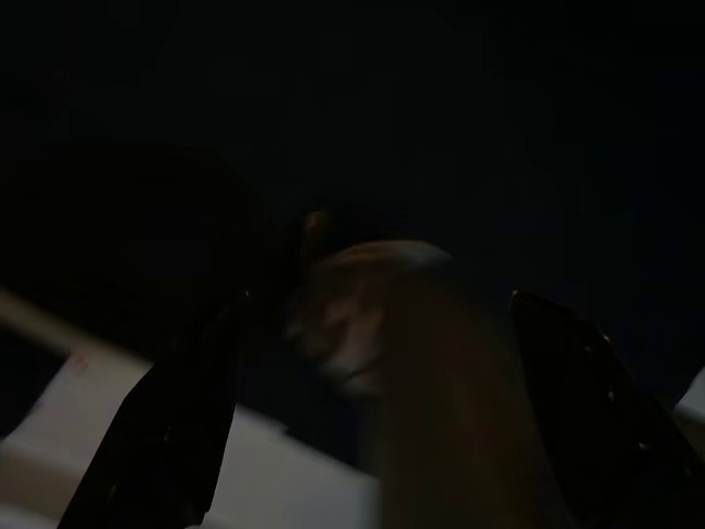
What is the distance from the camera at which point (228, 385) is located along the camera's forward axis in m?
0.089
